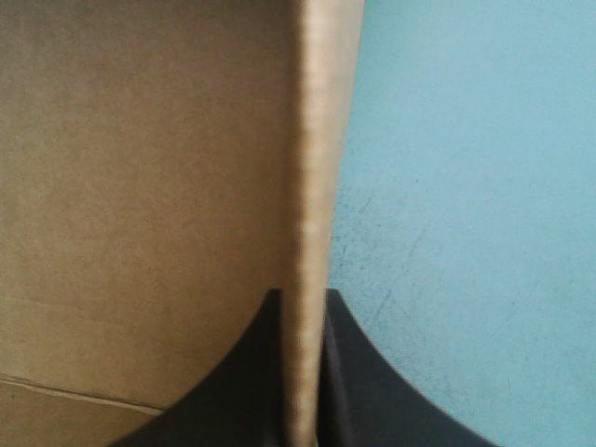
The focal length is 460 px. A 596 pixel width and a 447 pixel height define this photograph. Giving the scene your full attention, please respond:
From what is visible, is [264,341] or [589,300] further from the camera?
[589,300]

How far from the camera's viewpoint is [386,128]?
36.4 centimetres

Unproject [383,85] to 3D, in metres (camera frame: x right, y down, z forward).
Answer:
(0.070, -0.095, 0.375)

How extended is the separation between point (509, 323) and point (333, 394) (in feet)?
0.962

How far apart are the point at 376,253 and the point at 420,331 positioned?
0.201ft

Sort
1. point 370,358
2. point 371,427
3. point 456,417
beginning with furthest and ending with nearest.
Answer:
point 456,417, point 370,358, point 371,427

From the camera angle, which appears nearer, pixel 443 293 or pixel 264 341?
pixel 264 341

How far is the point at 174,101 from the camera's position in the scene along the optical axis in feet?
0.540

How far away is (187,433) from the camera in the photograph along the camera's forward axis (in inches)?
2.39

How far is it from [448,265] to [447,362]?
67mm

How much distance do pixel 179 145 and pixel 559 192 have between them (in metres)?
0.304

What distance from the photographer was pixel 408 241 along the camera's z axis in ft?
1.117

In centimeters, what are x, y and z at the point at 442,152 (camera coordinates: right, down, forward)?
(11.3, -3.9, 35.9)

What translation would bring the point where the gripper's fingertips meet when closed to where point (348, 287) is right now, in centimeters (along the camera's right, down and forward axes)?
(3.6, 3.0, 21.0)

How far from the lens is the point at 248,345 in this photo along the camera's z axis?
89mm

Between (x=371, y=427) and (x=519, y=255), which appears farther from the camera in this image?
(x=519, y=255)

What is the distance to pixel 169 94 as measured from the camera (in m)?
0.164

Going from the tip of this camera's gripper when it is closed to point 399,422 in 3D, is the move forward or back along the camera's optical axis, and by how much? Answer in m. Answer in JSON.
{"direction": "back", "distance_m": 0.057}

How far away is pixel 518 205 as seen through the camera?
0.349m

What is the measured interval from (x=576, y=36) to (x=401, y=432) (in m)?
0.428

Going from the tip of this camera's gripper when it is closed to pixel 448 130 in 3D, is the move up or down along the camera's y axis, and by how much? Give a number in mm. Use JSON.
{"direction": "up", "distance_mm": 88}

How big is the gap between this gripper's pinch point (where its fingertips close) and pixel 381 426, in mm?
59

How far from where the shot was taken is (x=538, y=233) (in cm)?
34.4

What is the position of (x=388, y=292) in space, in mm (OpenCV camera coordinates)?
(66, 66, 331)

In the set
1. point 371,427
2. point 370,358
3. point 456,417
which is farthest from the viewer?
point 456,417

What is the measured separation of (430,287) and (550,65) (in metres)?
0.212

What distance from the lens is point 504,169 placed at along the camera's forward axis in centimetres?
35.7
